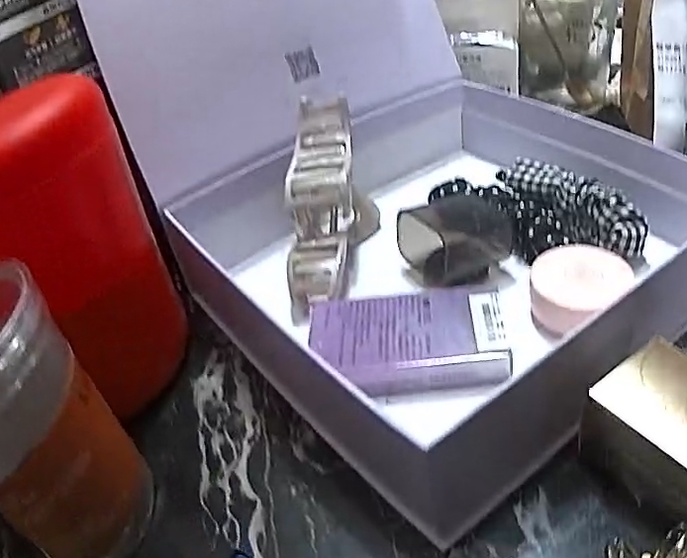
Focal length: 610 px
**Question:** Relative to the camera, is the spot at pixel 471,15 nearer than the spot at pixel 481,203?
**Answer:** no

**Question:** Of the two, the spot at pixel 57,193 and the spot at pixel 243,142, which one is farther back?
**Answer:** the spot at pixel 243,142

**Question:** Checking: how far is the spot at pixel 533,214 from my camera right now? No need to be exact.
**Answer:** 31 cm

